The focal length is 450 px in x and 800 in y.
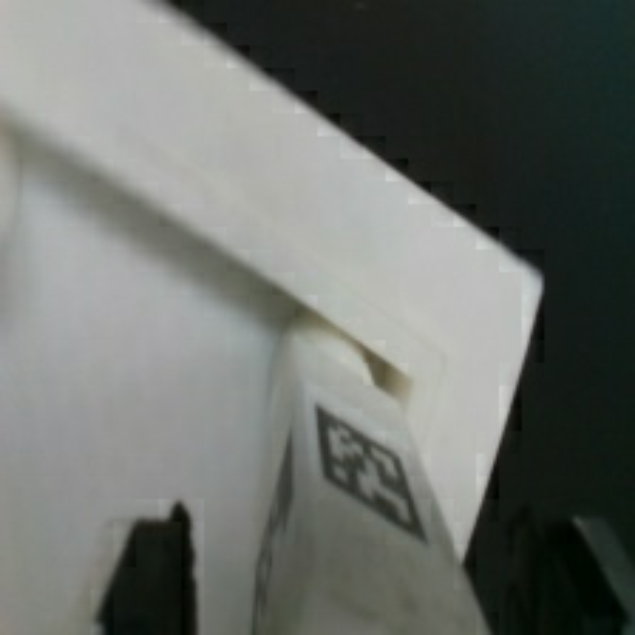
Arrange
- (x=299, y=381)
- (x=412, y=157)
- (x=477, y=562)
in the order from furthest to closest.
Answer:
1. (x=477, y=562)
2. (x=412, y=157)
3. (x=299, y=381)

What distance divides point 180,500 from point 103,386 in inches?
1.29

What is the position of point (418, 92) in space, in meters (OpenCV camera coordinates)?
(0.030, -0.039, 0.141)

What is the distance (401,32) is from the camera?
138 mm

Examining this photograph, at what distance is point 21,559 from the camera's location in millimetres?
154

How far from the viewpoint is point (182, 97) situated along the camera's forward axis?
0.362ft

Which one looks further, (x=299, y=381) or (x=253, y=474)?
(x=253, y=474)

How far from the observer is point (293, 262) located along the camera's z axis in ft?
0.385

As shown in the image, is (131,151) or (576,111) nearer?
(131,151)

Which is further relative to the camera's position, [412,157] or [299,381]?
[412,157]

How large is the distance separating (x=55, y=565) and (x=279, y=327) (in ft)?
0.299

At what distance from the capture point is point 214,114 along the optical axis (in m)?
0.111

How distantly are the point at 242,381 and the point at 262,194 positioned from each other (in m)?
0.047

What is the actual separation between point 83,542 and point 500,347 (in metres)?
0.140

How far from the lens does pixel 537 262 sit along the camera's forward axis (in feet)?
0.494

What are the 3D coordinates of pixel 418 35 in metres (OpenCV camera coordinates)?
(0.030, -0.048, 0.139)

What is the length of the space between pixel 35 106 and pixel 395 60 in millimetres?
99

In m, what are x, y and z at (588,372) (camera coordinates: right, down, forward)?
(0.093, 0.012, 0.157)

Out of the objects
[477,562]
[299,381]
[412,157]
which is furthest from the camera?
[477,562]

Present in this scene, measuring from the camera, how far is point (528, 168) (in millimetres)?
146

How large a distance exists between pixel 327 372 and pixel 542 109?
93mm

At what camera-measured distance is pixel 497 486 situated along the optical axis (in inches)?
6.34

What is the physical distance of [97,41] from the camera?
108 millimetres
